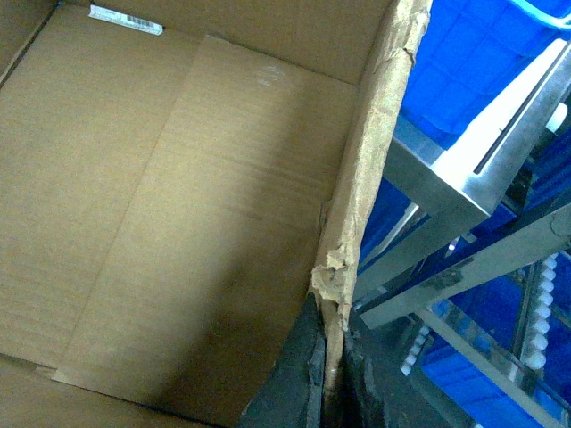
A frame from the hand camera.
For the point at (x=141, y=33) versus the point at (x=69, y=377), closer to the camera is the point at (x=69, y=377).
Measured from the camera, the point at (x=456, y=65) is 36.1 centimetres away.
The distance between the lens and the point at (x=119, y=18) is 32.6 centimetres.
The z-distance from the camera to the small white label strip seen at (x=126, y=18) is 32.6 centimetres.
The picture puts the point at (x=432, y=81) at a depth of 38.8 centimetres.
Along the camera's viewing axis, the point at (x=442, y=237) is 45.5 centimetres out.
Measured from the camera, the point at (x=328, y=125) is 30.9 centimetres away.
